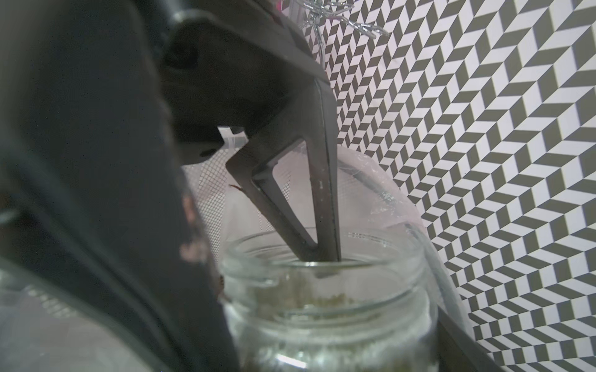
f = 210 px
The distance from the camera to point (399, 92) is 41.2 centimetres.
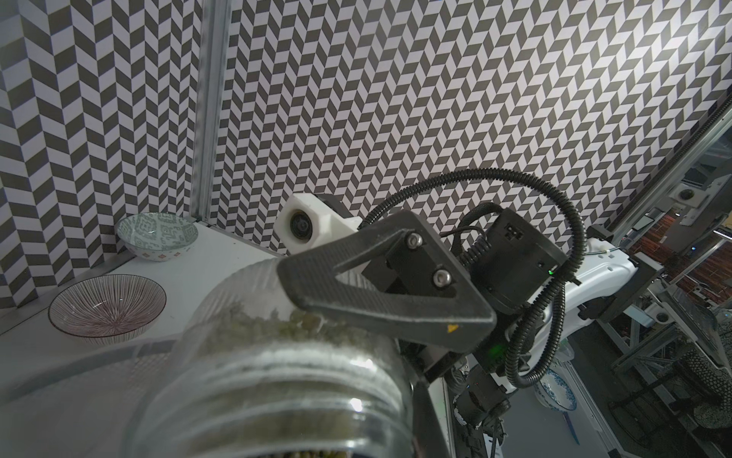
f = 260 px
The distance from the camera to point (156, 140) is 49.2 centimetres.
